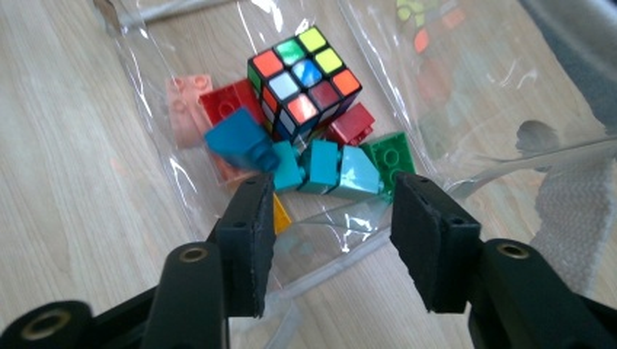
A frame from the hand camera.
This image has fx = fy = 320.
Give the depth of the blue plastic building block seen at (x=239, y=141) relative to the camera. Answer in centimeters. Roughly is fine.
Approximately 19cm.
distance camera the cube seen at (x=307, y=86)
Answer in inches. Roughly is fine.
I'd estimate 8in.
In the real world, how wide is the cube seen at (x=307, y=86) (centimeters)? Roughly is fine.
About 6cm across.
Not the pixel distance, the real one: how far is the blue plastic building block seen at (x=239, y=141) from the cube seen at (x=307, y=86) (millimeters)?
The distance is about 56mm.
